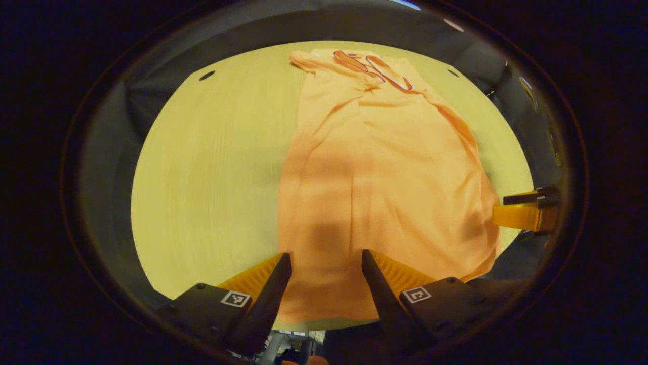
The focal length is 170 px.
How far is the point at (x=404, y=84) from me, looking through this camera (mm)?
231 mm.
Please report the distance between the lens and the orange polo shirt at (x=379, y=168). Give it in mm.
Somewhere near 180 mm.
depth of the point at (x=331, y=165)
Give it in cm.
Estimated at 17.9 cm.
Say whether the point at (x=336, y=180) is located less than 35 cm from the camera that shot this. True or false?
True.
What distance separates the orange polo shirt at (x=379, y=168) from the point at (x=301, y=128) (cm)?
Around 11.2 cm, point to point.
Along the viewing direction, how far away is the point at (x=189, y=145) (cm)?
19.5 cm.
